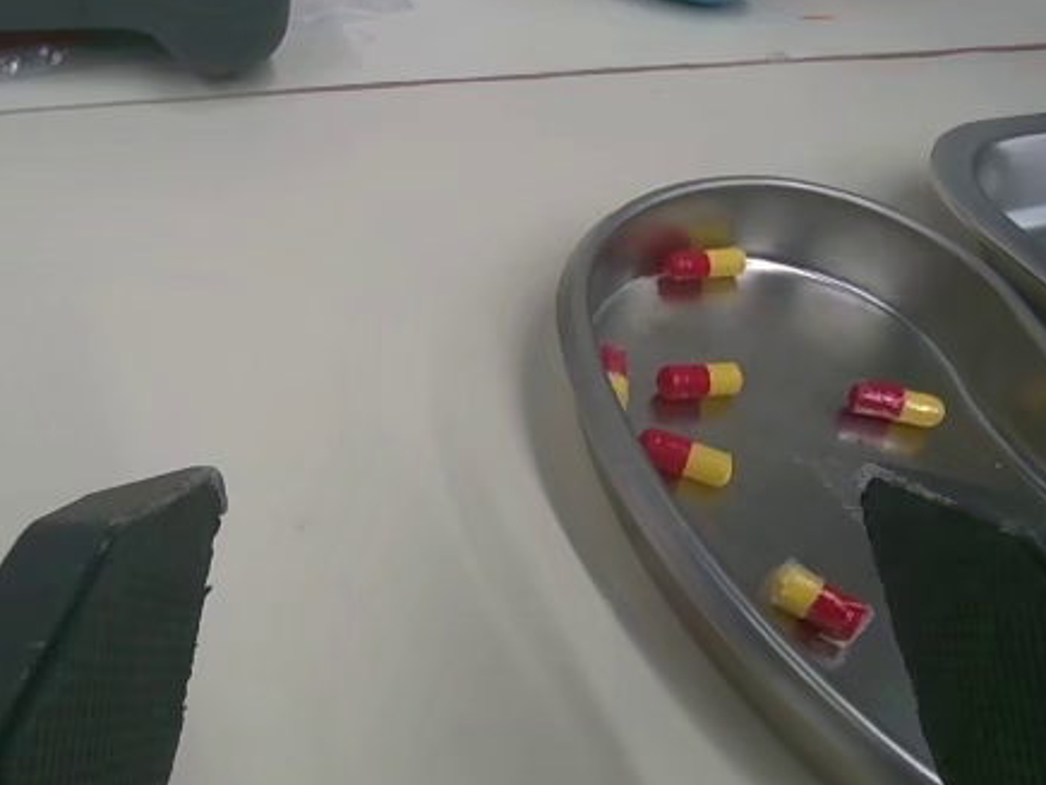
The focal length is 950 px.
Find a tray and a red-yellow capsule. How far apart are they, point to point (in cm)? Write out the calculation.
Tray: pixel (850, 291), depth: about 24.2 cm
Red-yellow capsule: pixel (881, 399), depth: about 21.1 cm
Offset across the image: about 2.9 cm
Depth offset = 24.2 - 21.1 = 3.1 cm
Straight-line distance = sqrt(offset across the image^2 + depth offset^2) = sqrt(2.9^2 + 3.1^2) = 4.2 cm
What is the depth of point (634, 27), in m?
0.351
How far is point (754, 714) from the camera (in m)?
0.154
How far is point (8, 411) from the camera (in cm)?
18.2
